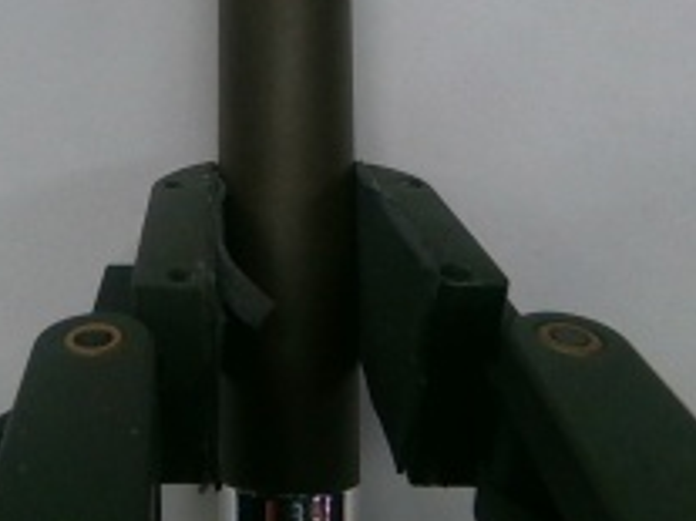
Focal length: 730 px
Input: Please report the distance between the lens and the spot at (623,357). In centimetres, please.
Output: Approximately 7.4 centimetres.
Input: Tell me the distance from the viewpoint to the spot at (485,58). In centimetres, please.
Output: Depth: 11.5 centimetres.
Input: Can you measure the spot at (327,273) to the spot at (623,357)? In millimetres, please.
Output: Just about 32 millimetres.
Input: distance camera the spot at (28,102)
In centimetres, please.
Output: Its depth is about 10.5 centimetres.
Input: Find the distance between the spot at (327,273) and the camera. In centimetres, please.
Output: The spot at (327,273) sits about 8.8 centimetres away.
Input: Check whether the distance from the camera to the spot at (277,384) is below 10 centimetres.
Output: Yes.
